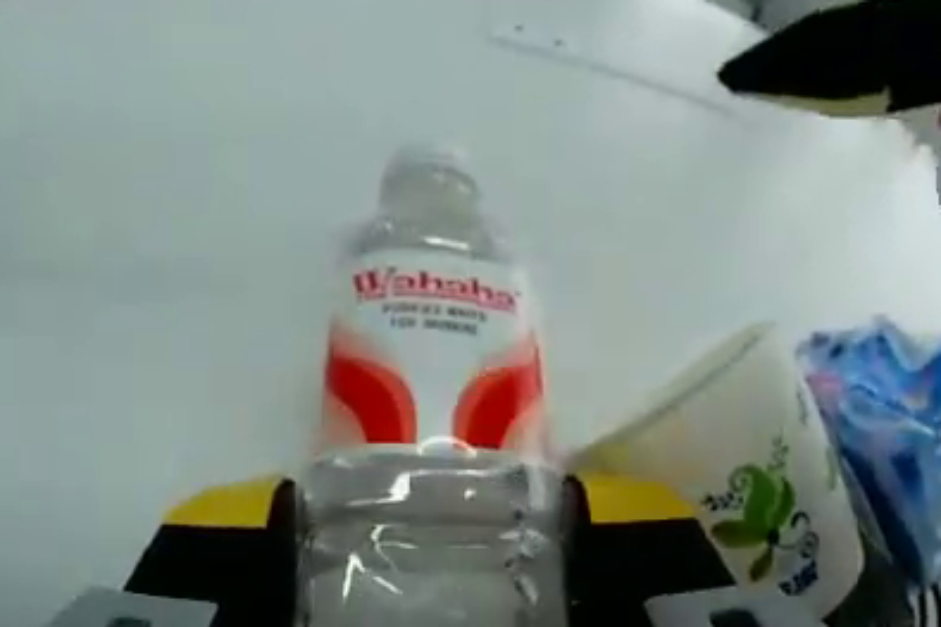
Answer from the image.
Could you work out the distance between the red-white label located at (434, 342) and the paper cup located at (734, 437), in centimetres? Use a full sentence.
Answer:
From the red-white label located at (434, 342) to the paper cup located at (734, 437) it is 7.3 cm.
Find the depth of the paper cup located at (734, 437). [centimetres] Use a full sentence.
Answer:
The distance between the lens and the paper cup located at (734, 437) is 9.3 cm.
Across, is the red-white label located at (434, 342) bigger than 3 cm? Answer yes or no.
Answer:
yes
